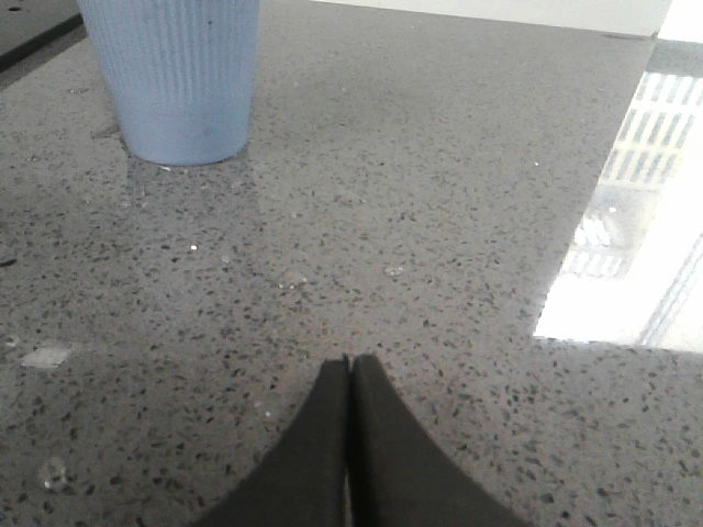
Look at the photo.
- How far ahead of your fingertips is the light blue ribbed cup at pixel (170, 71), counting only the way the gripper faces? A rough figure will do. Spell it out.
- Five inches.
- What lateral and vertical jog brings the TCP onto the line toward the light blue ribbed cup at pixel (170, 71)? A rough figure will do. Spell it out.
- Three inches left / two inches up.
